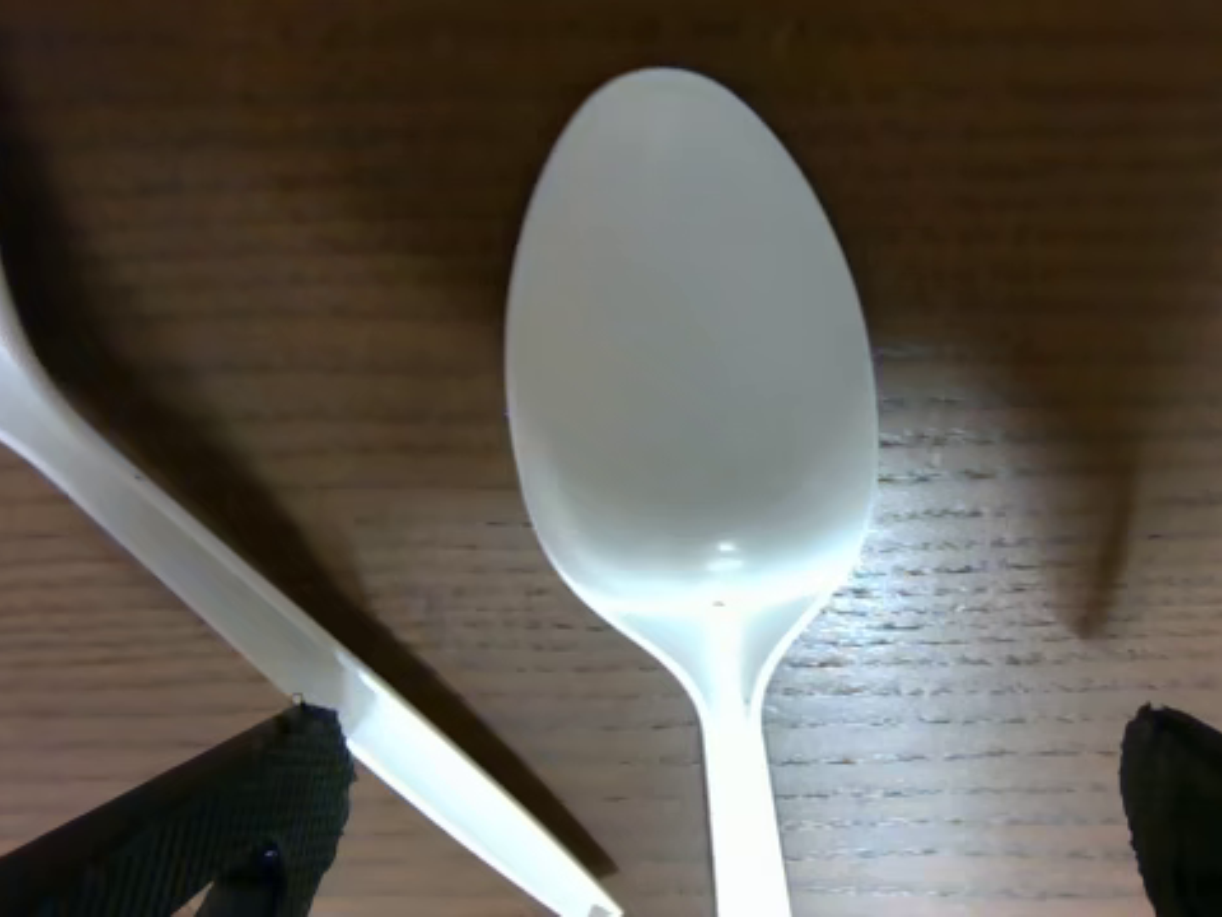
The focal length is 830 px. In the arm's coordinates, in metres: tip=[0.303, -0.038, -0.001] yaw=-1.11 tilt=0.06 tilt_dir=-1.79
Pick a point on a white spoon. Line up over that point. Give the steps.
White spoon: pixel (698, 436)
Spot straight below the gripper: (714, 694)
Error right in the image ≈ -0.002 m
Error up in the image ≈ 0.036 m
Image right, in the arm's axes = (cos(yaw), sin(yaw)) = (cos(-1.11), sin(-1.11)) = (0.445, -0.896)
Image up, in the arm's axes = (-sin(yaw), cos(yaw)) = (0.896, 0.445)
Move = error right × image right + error up × image up = -0.002 × (0.445, -0.896) + 0.036 × (0.896, 0.445) = (0.031, 0.018) m
Goal = tip + move = (0.303, -0.038) + (0.031, 0.018) = (0.334, -0.020) m
Distance to move = √(0.031² + 0.018²) = 0.036 m
Lined up before the move (within 0.02 m)? 0.036 ≥ 0.02, so no
